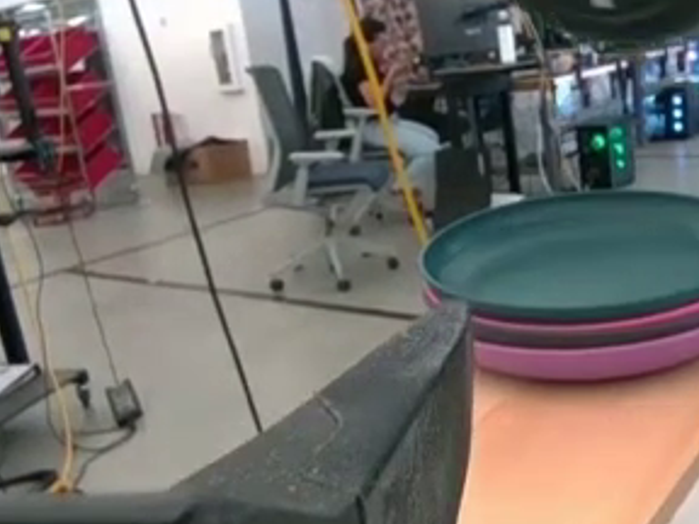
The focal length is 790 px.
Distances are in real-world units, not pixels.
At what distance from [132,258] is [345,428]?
17.340 feet

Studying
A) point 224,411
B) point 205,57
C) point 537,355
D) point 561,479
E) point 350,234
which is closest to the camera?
point 561,479

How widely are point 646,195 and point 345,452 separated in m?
0.487

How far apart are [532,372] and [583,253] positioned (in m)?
0.127

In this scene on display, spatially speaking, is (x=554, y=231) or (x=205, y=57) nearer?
(x=554, y=231)

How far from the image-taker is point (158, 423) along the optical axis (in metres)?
2.944

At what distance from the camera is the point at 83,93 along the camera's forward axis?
6.581 m

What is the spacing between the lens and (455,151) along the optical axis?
4481mm

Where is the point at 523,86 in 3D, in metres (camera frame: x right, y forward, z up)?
(0.991, 4.379, 1.010)

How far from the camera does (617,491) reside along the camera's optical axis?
1.000ft

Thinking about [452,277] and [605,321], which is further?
[452,277]

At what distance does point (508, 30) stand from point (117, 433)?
113.21 inches

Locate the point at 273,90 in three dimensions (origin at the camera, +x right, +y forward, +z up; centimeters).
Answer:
(-36.2, 404.7, 85.6)

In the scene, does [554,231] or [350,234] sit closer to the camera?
[554,231]

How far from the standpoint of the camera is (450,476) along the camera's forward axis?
0.303 ft

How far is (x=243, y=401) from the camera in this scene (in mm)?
2991

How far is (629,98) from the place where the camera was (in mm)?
5230

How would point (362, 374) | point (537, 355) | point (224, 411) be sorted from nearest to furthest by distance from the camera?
point (362, 374) < point (537, 355) < point (224, 411)

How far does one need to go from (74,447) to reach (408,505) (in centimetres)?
300.4

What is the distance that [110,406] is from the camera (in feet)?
10.136

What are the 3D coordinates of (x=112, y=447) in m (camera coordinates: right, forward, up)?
(-0.742, 2.829, -0.599)

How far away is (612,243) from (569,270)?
0.144 feet

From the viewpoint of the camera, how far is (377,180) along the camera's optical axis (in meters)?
3.810
